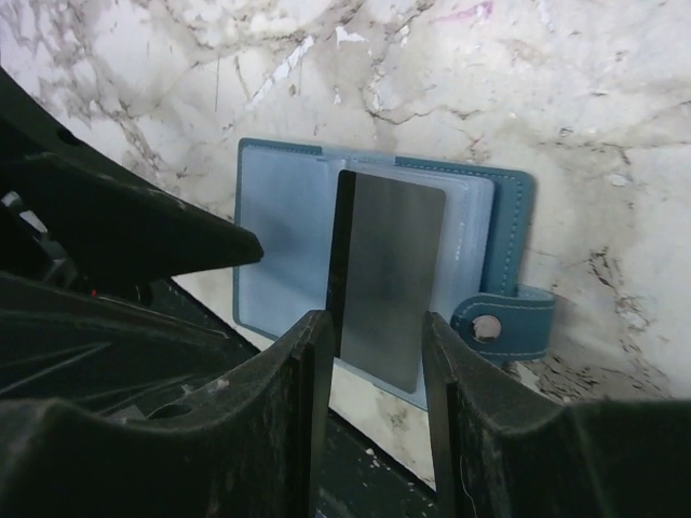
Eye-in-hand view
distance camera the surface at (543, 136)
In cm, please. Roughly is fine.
The surface at (543, 136) sits 15 centimetres from the camera.

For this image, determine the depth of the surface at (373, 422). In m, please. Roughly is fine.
The camera is separated from the surface at (373, 422) by 0.23 metres.

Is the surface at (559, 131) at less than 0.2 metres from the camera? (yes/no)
yes

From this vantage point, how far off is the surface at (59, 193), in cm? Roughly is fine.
The camera is separated from the surface at (59, 193) by 18 centimetres.

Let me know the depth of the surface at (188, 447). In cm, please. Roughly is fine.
The estimated depth of the surface at (188, 447) from the camera is 5 centimetres.

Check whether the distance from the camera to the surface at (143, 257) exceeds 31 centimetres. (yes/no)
no

